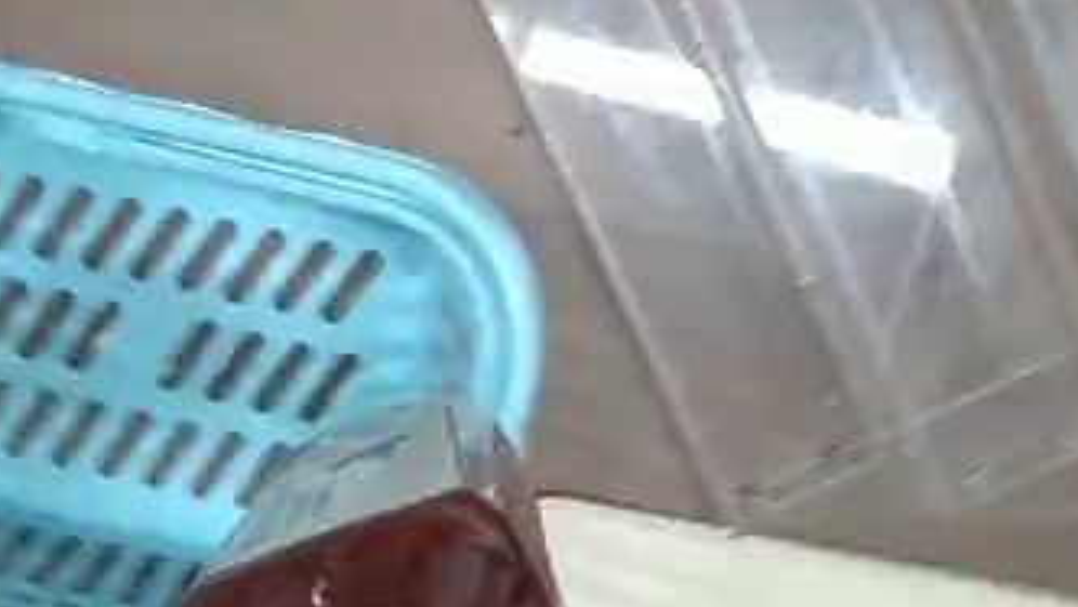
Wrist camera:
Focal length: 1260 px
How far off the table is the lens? 55.6 cm
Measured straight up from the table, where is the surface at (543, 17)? 0.0 cm
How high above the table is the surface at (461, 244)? 17.7 cm
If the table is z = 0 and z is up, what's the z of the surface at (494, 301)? 17.7 cm
